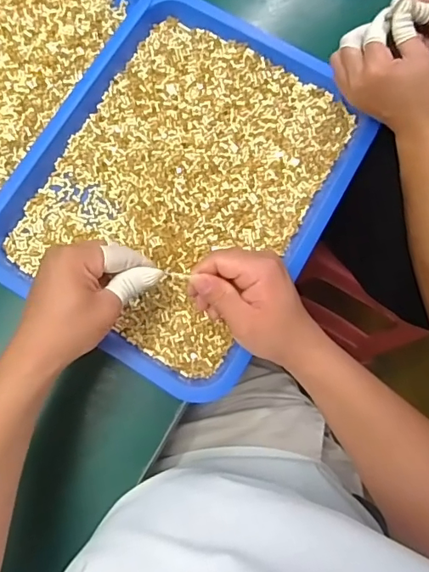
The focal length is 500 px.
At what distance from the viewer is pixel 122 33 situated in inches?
20.76

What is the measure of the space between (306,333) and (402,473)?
0.13 m

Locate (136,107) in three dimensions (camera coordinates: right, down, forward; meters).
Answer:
(-0.090, -0.207, 0.536)

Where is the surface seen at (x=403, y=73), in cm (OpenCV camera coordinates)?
(17.2, -20.1, 45.8)

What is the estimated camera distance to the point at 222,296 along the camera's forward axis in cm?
43.5

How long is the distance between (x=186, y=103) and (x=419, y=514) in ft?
1.43

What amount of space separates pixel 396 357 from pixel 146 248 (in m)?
1.09

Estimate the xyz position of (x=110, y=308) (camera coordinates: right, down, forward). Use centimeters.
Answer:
(-8.5, 1.3, 39.9)

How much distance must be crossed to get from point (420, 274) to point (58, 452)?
1.350 ft

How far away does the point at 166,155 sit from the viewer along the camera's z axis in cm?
52.3

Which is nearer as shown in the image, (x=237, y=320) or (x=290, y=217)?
(x=237, y=320)

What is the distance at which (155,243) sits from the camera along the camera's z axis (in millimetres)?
514

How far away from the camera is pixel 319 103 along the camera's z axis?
56.1cm

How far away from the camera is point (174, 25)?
1.832 ft

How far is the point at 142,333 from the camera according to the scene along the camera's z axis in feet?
1.66

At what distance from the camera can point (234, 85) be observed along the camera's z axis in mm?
548

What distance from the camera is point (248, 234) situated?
53.1 cm

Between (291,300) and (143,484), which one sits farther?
(143,484)

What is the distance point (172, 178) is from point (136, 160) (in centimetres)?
4.5

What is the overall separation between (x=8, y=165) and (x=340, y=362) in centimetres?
38.9
